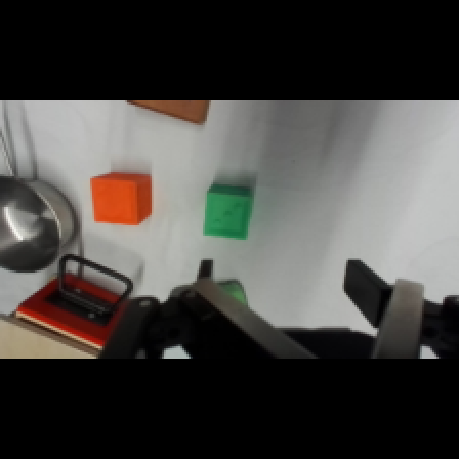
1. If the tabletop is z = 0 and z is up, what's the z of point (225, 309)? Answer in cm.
26.2
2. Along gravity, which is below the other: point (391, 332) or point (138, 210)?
point (138, 210)
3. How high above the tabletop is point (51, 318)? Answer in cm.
8.6
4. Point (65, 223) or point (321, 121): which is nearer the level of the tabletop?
point (321, 121)
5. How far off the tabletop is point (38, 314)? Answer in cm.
8.8
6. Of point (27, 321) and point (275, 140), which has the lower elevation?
point (275, 140)
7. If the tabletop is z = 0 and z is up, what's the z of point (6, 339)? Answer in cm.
9.9
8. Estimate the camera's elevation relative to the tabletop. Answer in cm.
33.9
